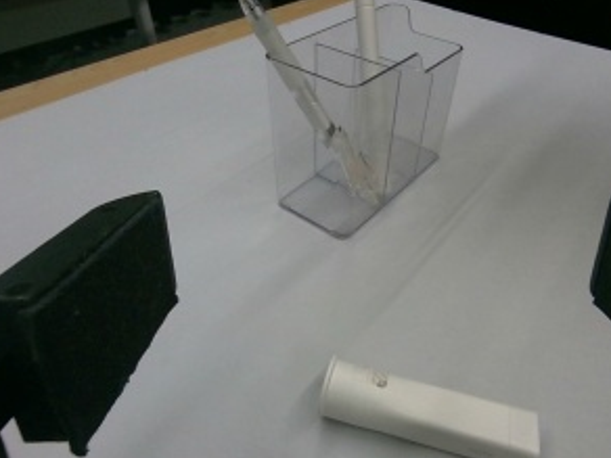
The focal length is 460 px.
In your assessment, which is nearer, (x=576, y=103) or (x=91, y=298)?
(x=91, y=298)

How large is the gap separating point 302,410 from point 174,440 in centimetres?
5.5

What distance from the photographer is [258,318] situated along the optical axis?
0.24 m

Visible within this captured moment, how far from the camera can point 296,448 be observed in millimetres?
191

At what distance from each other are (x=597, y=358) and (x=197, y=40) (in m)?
0.55

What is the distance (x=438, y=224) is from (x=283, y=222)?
10.1 cm

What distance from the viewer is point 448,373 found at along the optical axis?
0.21 metres

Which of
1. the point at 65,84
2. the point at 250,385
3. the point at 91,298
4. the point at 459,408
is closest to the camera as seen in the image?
the point at 91,298

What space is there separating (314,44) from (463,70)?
267 mm

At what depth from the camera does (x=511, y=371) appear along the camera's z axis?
21.3cm

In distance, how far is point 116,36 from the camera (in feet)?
6.90

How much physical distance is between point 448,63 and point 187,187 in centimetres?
19.5

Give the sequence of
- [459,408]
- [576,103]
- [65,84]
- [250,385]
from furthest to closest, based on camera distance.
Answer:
[65,84] → [576,103] → [250,385] → [459,408]

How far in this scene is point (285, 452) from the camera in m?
0.19

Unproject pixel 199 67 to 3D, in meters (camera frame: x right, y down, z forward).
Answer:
(-0.106, -0.164, 0.473)

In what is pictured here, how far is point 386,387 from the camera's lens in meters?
0.18

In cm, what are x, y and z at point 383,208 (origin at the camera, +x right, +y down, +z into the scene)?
(5.4, -1.4, 30.7)

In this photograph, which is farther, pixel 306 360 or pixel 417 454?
pixel 306 360

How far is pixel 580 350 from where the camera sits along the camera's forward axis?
0.22m

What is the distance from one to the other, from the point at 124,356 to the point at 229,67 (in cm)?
44.0

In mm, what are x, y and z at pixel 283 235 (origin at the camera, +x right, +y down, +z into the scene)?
(-13, 4, 289)

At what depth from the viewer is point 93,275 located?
0.07m

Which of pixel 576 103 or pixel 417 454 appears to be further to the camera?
pixel 576 103
